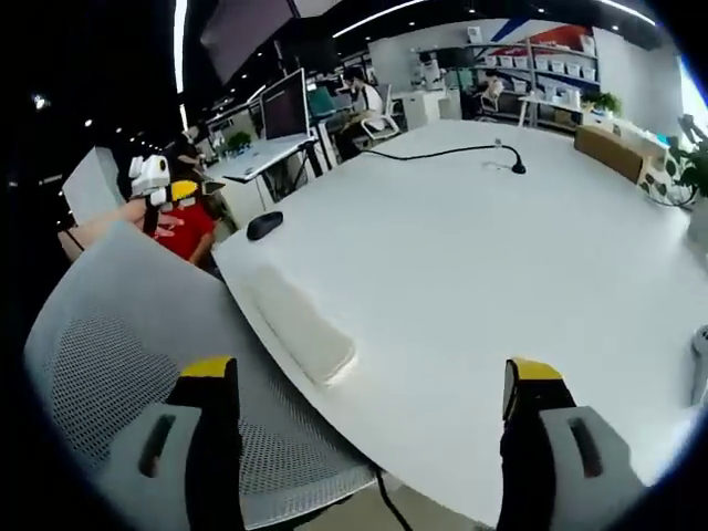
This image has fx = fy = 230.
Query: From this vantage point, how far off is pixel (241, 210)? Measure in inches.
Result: 78.4 in
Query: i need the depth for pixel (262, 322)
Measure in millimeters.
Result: 306 mm
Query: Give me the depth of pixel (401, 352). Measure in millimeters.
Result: 228 mm
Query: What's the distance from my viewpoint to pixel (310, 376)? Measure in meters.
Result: 0.229 m
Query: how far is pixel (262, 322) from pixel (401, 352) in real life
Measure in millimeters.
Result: 201 mm
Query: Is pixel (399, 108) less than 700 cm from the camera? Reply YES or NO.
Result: YES
